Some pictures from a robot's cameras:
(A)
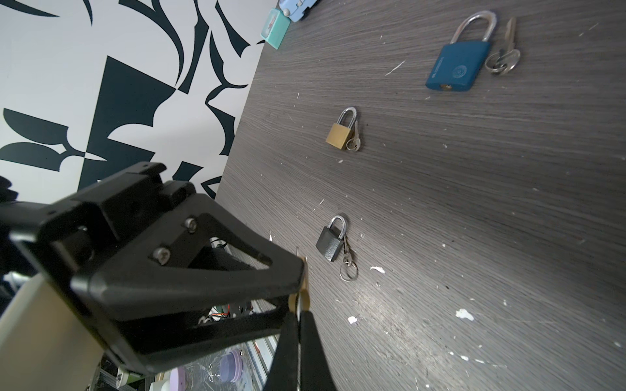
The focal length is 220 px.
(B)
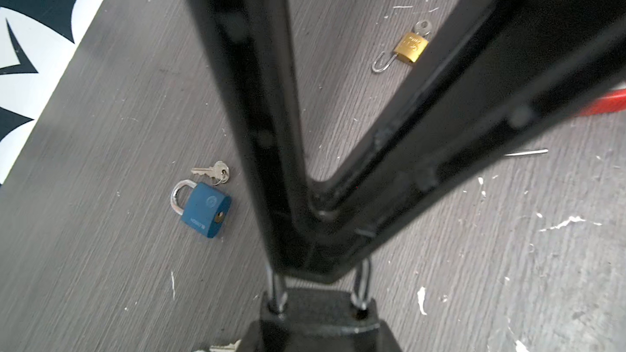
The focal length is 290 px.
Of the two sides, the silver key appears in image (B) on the left.
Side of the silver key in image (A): right.
